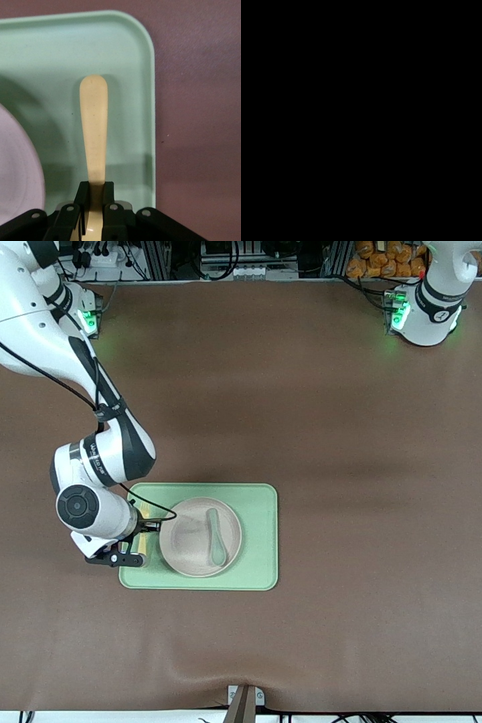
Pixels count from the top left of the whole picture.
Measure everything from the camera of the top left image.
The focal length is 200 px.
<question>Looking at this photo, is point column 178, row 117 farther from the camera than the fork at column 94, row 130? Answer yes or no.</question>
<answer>Yes</answer>
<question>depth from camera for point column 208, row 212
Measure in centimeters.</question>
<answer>20.1cm</answer>
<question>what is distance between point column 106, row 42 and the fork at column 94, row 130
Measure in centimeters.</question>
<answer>7.0cm</answer>
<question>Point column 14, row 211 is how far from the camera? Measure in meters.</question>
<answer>0.187m</answer>
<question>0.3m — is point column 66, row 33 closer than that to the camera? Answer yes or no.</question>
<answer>Yes</answer>
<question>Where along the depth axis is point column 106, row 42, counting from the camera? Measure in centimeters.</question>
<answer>15.2cm</answer>
